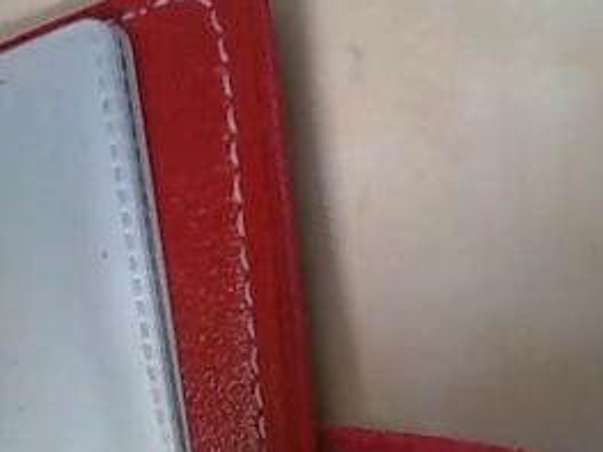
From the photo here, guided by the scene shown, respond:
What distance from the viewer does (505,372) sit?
7.0 cm

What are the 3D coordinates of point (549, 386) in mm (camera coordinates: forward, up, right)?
(68, -12, 18)

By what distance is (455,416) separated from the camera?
73 mm

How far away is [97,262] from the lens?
89 mm

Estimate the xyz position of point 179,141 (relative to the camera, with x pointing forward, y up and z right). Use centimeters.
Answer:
(8.4, 0.8, -1.1)

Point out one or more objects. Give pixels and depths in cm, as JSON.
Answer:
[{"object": "card holder", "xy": [230, 219], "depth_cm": 8.1}]

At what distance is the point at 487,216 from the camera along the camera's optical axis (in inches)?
2.78

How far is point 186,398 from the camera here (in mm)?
85

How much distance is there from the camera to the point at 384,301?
0.076m

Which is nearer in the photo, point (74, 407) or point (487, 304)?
point (487, 304)

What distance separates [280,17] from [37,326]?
4.2cm

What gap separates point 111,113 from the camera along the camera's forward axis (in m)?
0.086

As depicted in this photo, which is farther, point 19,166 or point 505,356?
point 19,166

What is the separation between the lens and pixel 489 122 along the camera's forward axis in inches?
2.76

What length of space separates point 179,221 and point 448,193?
0.025 metres
